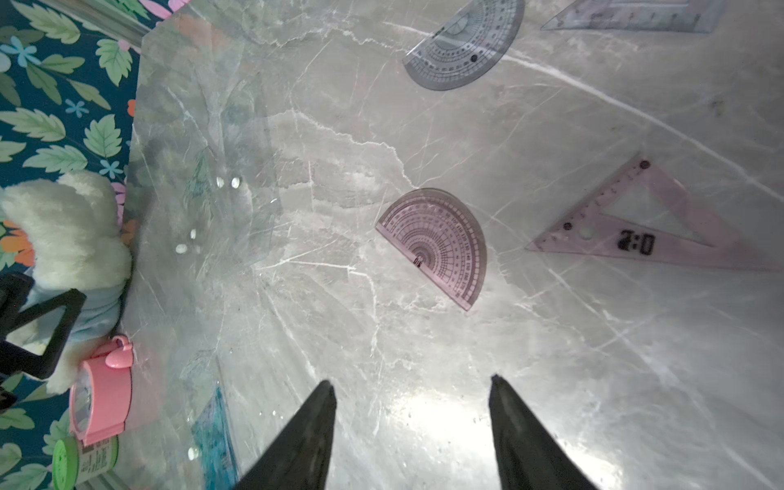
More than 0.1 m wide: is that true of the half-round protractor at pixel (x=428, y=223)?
no
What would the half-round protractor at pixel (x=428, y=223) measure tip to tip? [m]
around 0.087 m
